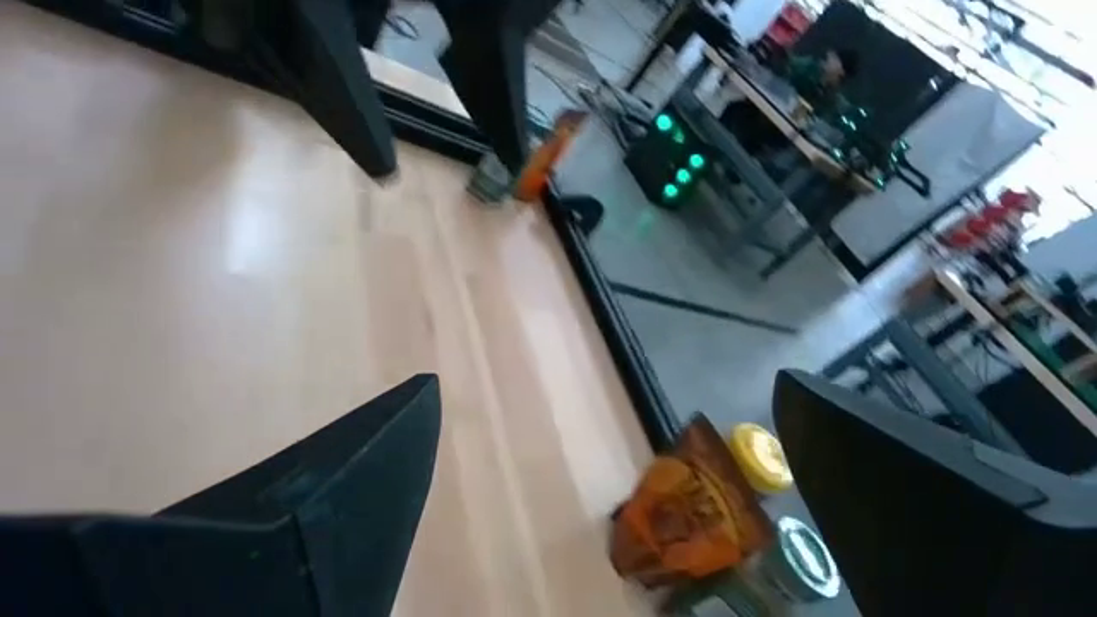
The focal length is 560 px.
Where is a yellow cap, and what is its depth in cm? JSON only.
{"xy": [756, 446], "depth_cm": 36.6}
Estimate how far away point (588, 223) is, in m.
0.686
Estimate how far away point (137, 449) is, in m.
0.264
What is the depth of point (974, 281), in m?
2.234
